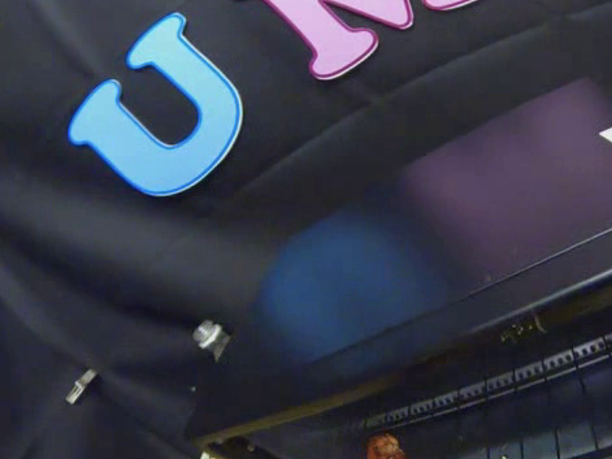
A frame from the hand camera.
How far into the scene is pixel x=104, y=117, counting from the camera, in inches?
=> 27.0 in
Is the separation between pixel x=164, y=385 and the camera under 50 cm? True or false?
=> false
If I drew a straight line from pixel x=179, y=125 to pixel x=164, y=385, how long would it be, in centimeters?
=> 63.9 cm
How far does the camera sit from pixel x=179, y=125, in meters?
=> 0.676 m
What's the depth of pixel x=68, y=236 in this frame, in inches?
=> 31.2 in
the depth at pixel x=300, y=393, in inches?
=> 6.8 in
